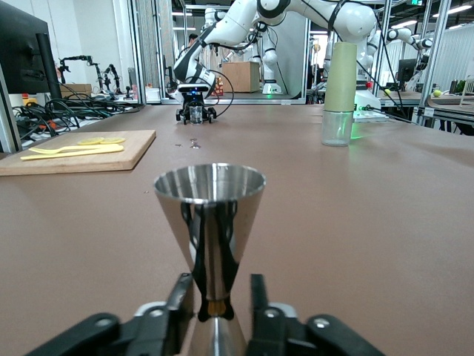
pre-approach end effector alignment for the metal jigger located at (209, 202): Left: 0.00 metres, up: 0.06 metres
